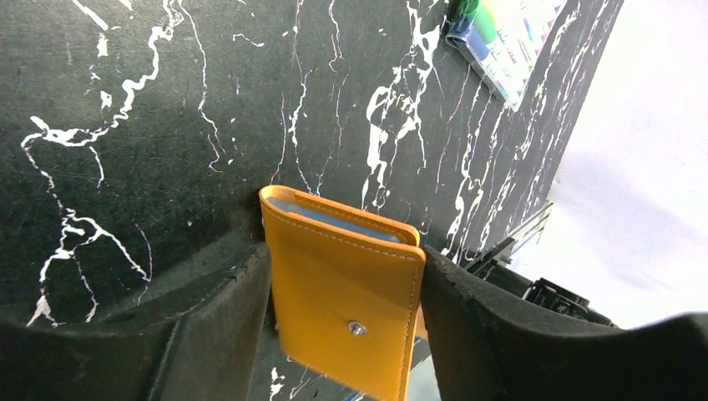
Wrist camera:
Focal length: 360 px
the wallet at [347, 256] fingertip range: 1 centimetre
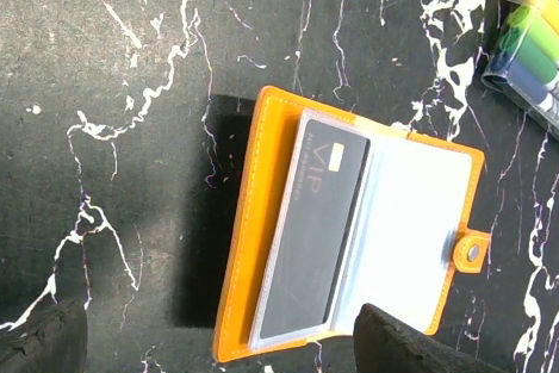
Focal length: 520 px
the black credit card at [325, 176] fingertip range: 8 centimetres
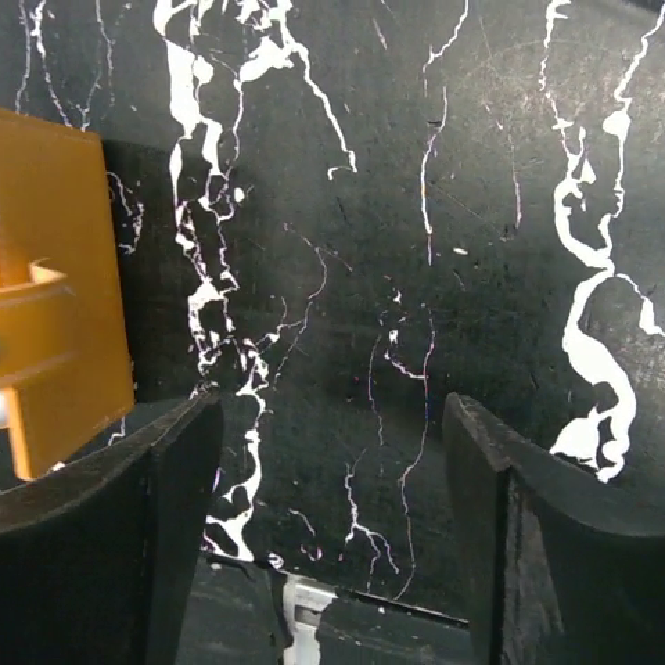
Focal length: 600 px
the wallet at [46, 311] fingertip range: 9 centimetres
